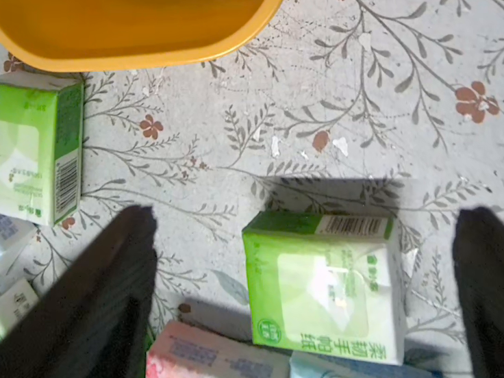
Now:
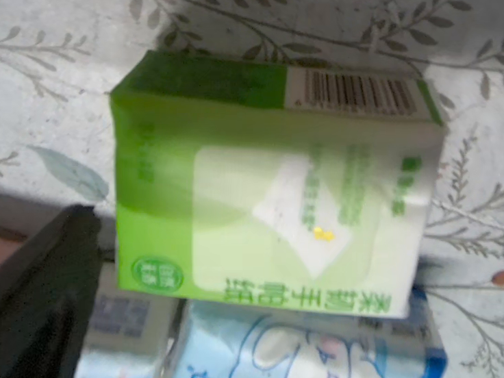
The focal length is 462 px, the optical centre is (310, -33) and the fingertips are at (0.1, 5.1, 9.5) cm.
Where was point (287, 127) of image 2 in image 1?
[317, 243]
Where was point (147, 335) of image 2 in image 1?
out of view
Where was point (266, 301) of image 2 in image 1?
[322, 349]
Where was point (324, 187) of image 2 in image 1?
[335, 274]
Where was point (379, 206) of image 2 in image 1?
[363, 285]
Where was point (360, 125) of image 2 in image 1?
[349, 241]
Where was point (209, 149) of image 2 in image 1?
[282, 255]
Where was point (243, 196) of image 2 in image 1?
[300, 281]
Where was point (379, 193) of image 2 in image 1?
[362, 277]
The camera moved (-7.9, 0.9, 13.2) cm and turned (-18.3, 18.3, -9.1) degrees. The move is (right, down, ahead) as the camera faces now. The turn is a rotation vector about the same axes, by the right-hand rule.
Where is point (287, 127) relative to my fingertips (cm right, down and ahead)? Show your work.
In image 1: (317, 243)
Lens distortion: small
Without the rotation = (317, 243) rotated by (18.3, -18.3, 9.1) degrees = (142, 66)
Disparity in x = 142 - 287 = -145 px
Pixels from centre = 142 - 310 = -168 px
Depth = (focal length * move right - pixels from centre * move ahead) / disparity = (462 * (-7.9) - (-168) * 13.2) / (-145) = (-3649.8 - (-2217.6)) / (-145) = -1432.2 / (-145) = 9.9 cm
Right of the camera: about -0.5 cm
Down from the camera: about 3.2 cm
From the fingertips = (right, down, depth) - fingertips = (-0.5, 3.2, 9.9) - (0.1, 5.1, 9.5) = (-0.6, -1.9, 0.4) cm
Is that point where the fingertips would close? maybe
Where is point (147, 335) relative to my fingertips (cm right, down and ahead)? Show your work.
In image 1: out of view, so can't triangulate
Depth: about 12.7 cm
Right of the camera: about -4.5 cm
Down from the camera: about 9.4 cm
From the fingertips = (right, down, depth) - fingertips = (-4.5, 9.4, 12.7) - (0.1, 5.1, 9.5) = (-4.6, 4.3, 3.2) cm
Is that point where the fingertips would close? no
